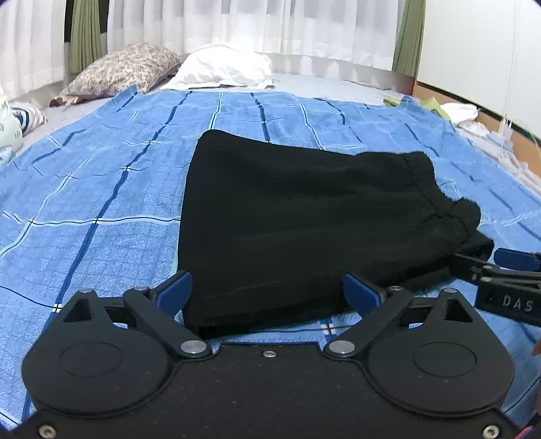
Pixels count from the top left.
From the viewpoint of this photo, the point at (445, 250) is 196 millimetres away.
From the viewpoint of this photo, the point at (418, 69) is 1308 millimetres away.
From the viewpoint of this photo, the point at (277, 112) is 552 millimetres away.
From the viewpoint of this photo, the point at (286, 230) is 221 millimetres away.
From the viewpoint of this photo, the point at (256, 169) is 287 millimetres away.
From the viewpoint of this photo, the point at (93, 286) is 164 millimetres away.
